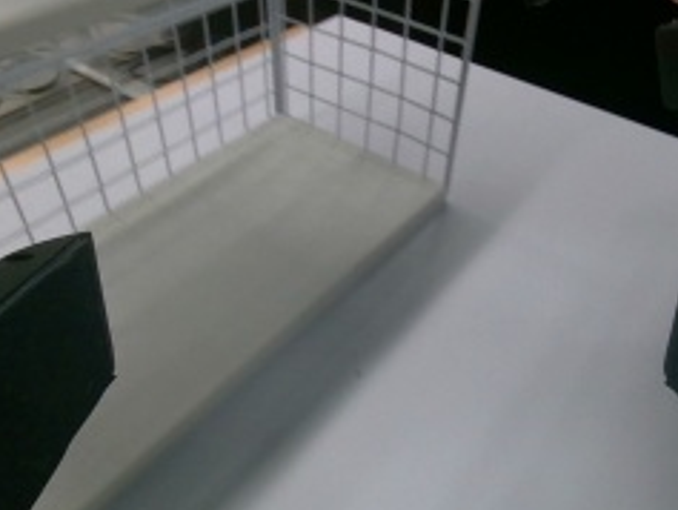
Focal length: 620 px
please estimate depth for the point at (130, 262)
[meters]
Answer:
0.364 m.
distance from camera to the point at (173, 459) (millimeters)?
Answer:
287 mm.
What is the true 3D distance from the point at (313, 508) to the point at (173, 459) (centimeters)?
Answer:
7.0 cm.
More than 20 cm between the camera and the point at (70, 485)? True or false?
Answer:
True.
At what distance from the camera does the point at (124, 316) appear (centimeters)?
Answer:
33.3 cm.
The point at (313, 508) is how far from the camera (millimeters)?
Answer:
272 mm.
